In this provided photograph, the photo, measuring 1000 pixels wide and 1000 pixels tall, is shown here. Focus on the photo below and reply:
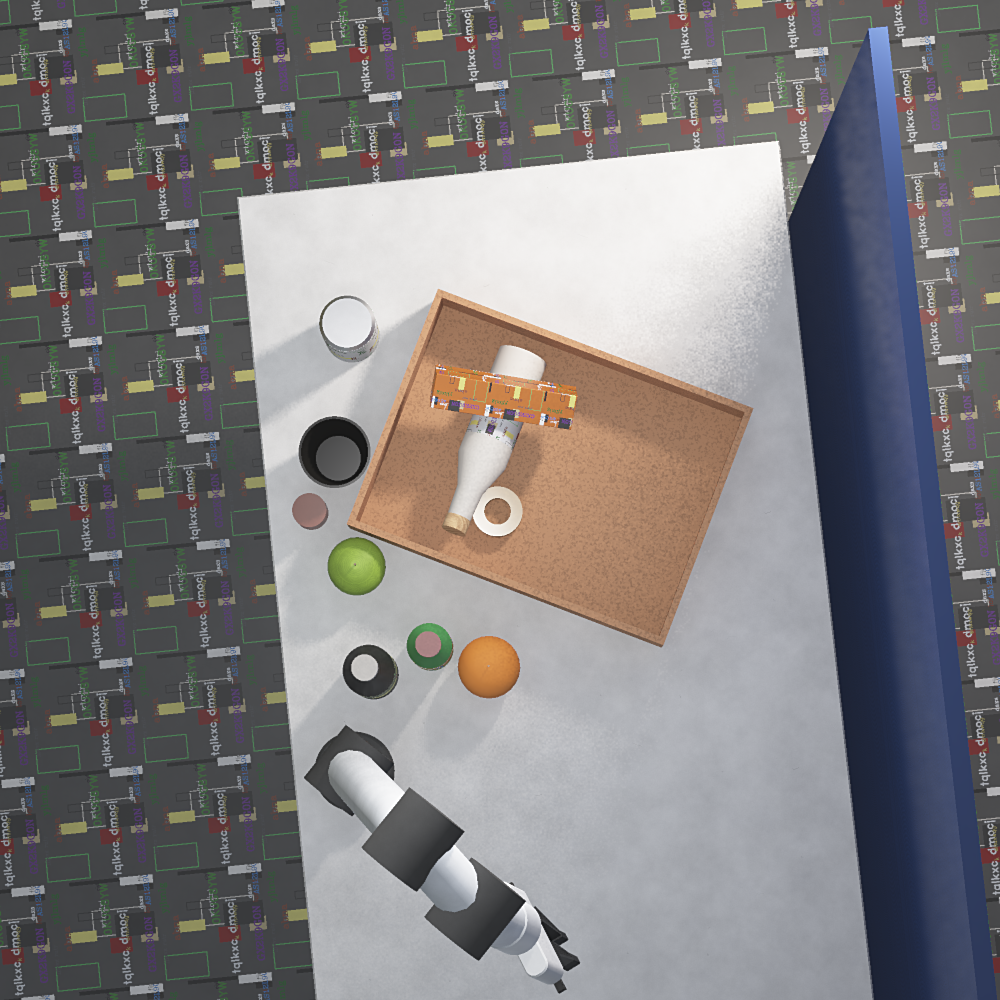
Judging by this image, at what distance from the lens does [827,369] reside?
486.0cm

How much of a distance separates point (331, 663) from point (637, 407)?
47.9 centimetres

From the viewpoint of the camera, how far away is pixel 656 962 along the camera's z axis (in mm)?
4438

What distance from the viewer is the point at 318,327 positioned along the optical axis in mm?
4504

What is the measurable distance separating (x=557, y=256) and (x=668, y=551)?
0.38m

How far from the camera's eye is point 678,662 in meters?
4.47

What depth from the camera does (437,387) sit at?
4383mm

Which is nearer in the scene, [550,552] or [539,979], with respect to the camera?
[539,979]

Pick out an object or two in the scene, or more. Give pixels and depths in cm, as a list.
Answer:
- bottle (488, 443): 440.5 cm
- cylinder (310, 511): 444.0 cm

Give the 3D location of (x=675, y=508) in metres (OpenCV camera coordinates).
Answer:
(0.210, 0.010, 4.478)

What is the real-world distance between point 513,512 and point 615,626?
0.19 metres

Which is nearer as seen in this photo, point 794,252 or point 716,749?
point 716,749

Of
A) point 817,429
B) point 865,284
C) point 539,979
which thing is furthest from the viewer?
point 817,429

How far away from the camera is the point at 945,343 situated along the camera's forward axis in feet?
17.65

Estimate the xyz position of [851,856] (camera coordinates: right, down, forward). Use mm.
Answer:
(418, 424, 4445)

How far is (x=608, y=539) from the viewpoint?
14.686 feet

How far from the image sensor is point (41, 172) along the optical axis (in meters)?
5.42

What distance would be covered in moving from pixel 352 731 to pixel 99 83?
1485 millimetres
